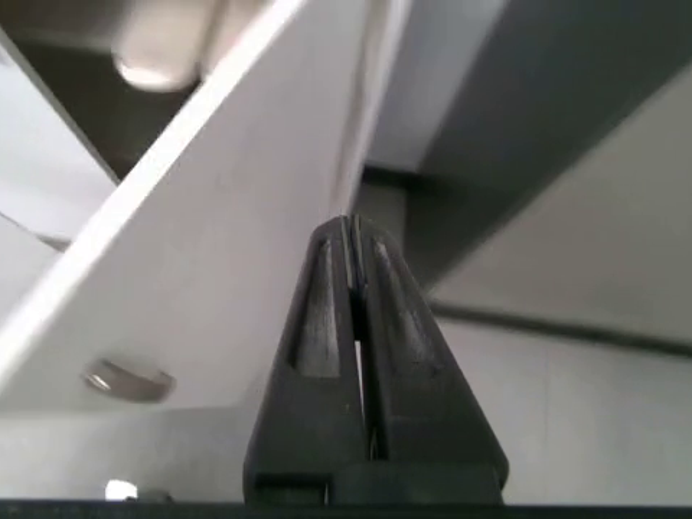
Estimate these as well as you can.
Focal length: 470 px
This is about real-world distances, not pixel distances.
Going straight from point (x=218, y=441) to point (x=94, y=426) covers 9.8 inches.
From the viewpoint of this photo, point (x=22, y=32) is 17.3 inches away.
In camera coordinates, point (x=94, y=426) has a depth of 35.4 inches.
Point (x=635, y=492) is at a depth of 38.0 inches.
Point (x=635, y=492) lies at a distance from point (x=22, y=32) of about 49.0 inches.
The depth of point (x=385, y=169) is 43.8 inches.
The distance between the lens and point (x=218, y=441) is 36.4 inches.
Of point (x=587, y=423) and point (x=198, y=25), the camera is closer to point (x=198, y=25).
